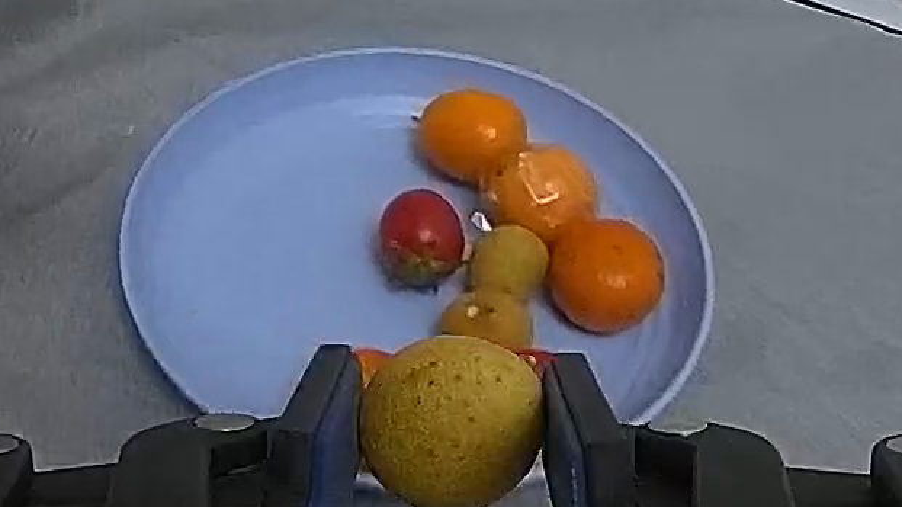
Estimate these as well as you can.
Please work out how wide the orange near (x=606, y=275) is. Roughly 3.8 centimetres.
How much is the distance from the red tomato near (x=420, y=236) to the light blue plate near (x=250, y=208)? Roughly 6.7 centimetres.
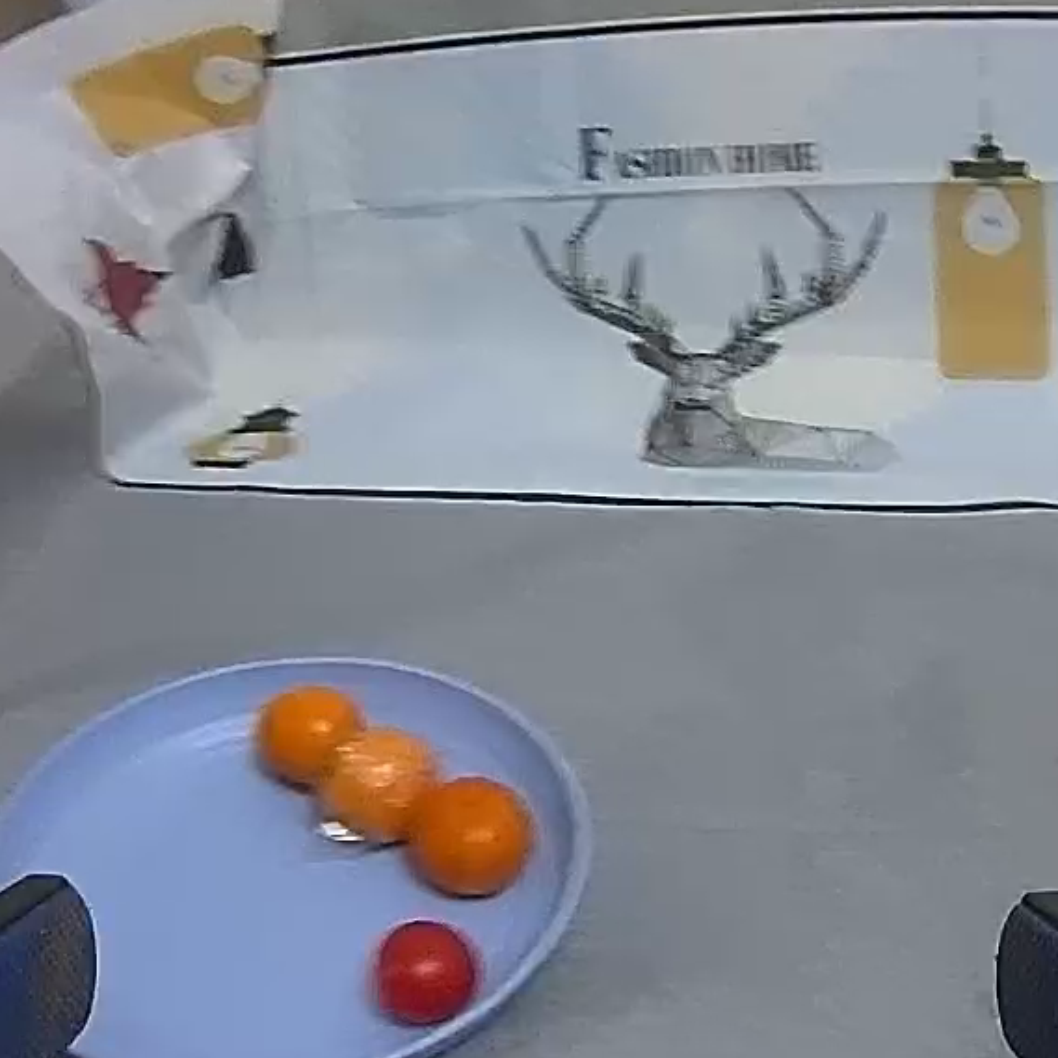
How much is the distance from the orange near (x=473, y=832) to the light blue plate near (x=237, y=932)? Roughly 8.2 centimetres.
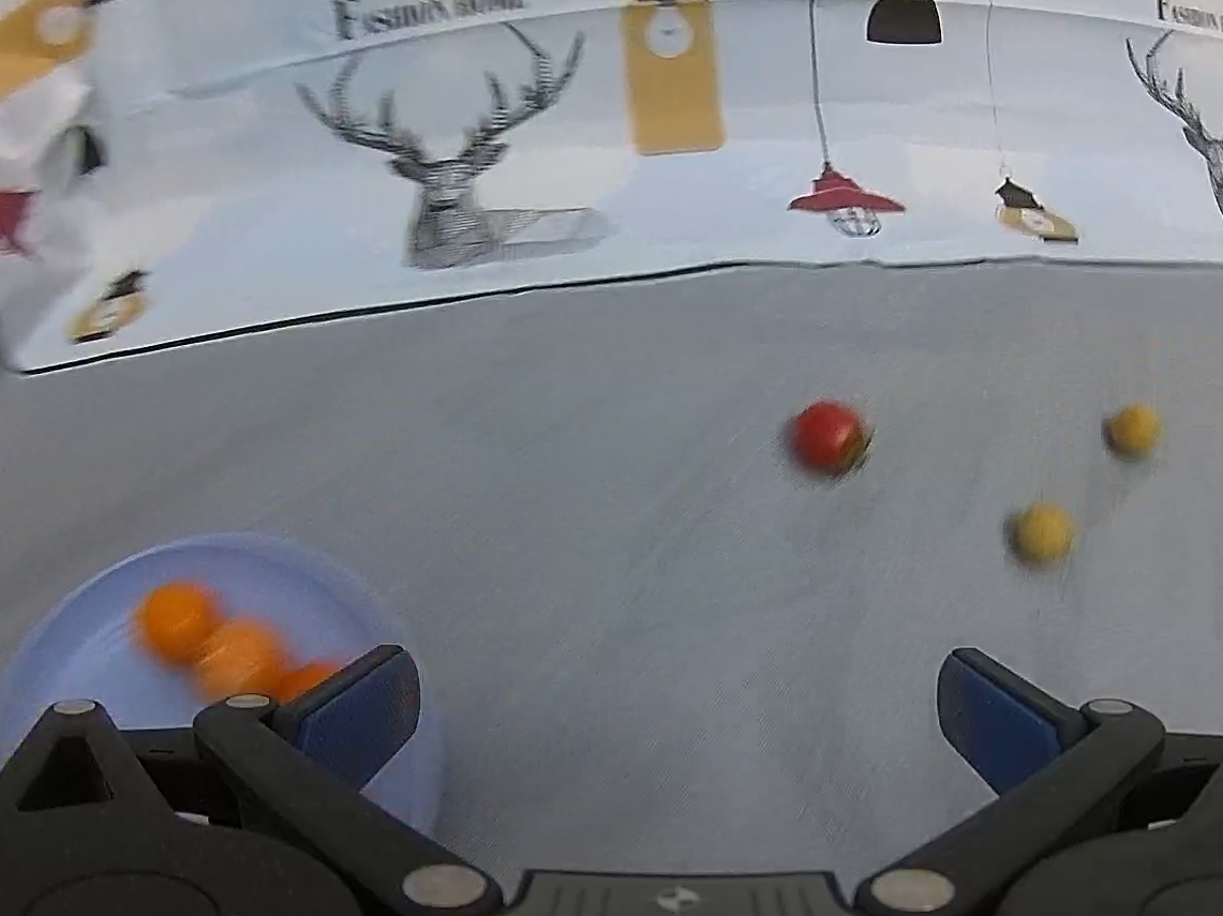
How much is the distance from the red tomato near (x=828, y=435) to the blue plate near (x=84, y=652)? Roughly 33.7 centimetres.
